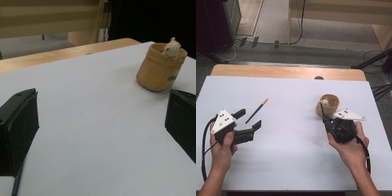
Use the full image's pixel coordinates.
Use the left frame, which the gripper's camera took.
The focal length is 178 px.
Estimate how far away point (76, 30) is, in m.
1.795
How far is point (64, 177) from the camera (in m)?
0.200
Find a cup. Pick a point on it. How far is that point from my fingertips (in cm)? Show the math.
Where the fingertips would meet: pixel (99, 101), depth ≈ 11.2 cm
Cup: pixel (159, 71), depth ≈ 33.6 cm
Ahead = object depth - fingertip depth = 33.6 - 11.2 = 22.4 cm
Right of the fingertips ≈ 13.4 cm
Down from the fingertips ≈ -5.3 cm
Straight-line distance = √(ahead² + right² + down²) = √(22.4² + 13.4² + (-5.3)²) = 26.6 cm
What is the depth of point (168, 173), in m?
0.217
